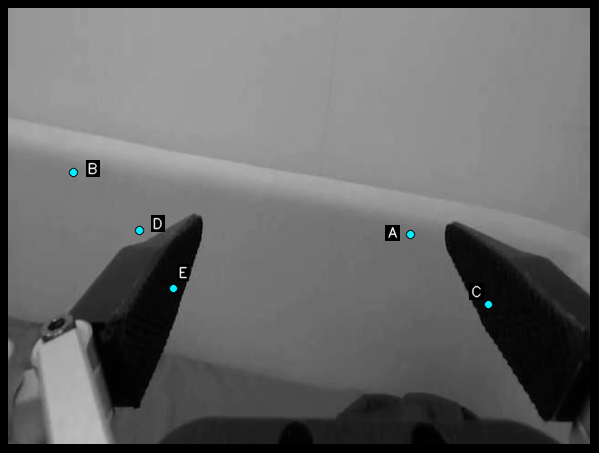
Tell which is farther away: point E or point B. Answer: point B
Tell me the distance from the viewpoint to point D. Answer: around 15.8 inches
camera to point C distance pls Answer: around 3.9 inches
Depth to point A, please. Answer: around 14.8 inches
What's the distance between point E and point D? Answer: around 13.8 inches
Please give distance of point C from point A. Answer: around 11.4 inches
